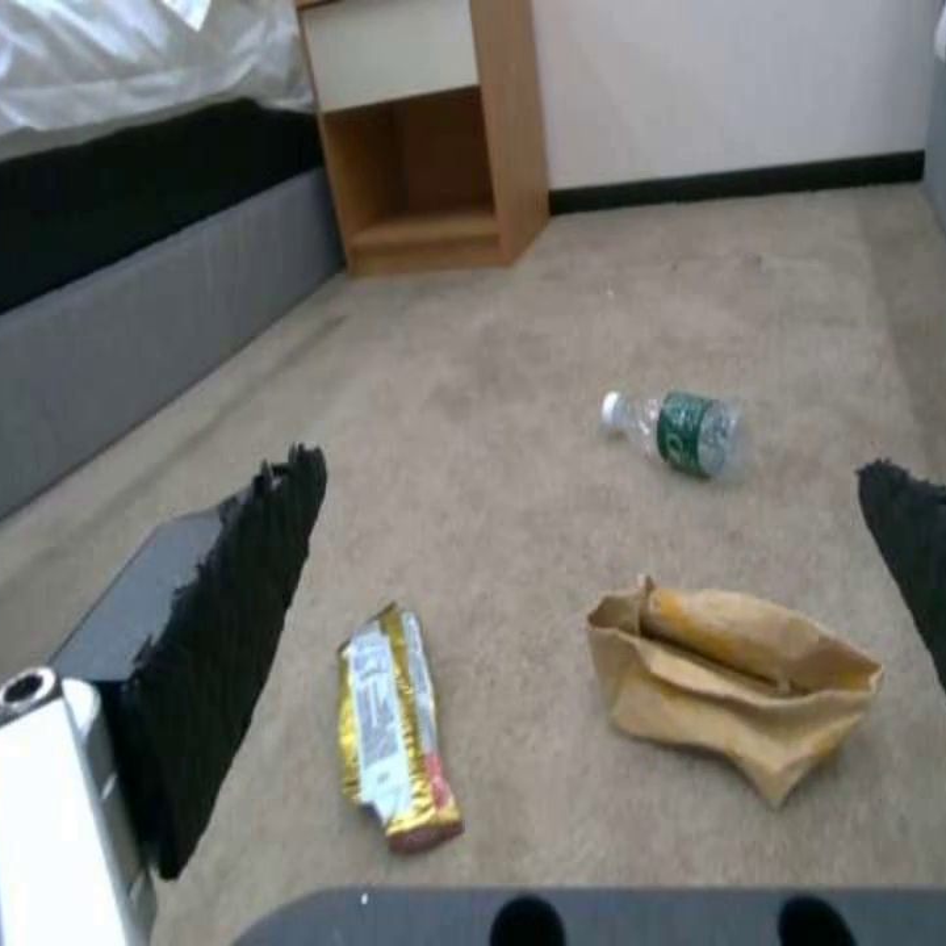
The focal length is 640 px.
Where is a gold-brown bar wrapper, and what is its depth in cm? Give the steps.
Pixel: (393, 731)
Opposite edges: (364, 624), (412, 849)
Size in the image = sqrt((412 - 364)^2 + (849 - 624)^2) = 230 px
Physical size ≈ 16.4 cm
Depth = focal length * physical size / size in the image = 640 * 16.4 / 230 = 45.6 cm
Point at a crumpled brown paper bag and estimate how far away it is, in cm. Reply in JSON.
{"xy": [727, 672], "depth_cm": 44.0}
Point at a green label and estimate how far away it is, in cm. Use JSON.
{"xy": [679, 431], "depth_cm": 67.0}
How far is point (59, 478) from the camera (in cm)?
92.9
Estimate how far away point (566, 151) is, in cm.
155.6
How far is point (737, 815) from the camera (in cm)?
41.1
